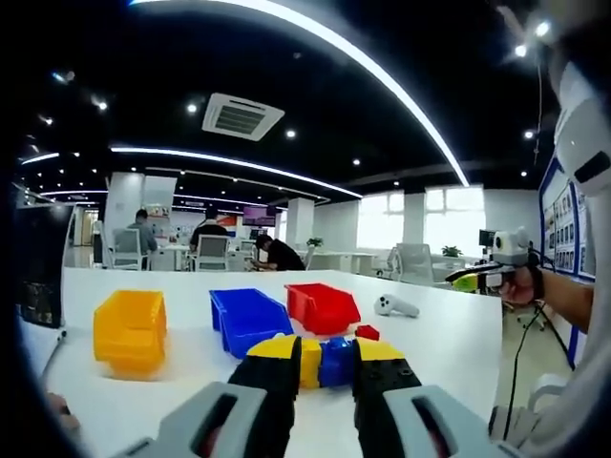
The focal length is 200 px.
pixel x=357, y=92 camera depth: 1.88 meters
foreground pick, pixel x=375, y=309 vs pixel x=175, y=253: Pixel x=375, y=309
farther item, pixel x=412, y=203 vs pixel x=257, y=116: Pixel x=412, y=203
est. distance pixel x=375, y=309 to pixel x=257, y=116: 2.49 meters
sensor-to-pixel x=388, y=242 distance: 5.01 meters
range to pixel x=199, y=260: 2.27 meters
pixel x=388, y=242 → pixel x=357, y=92 length: 3.83 meters
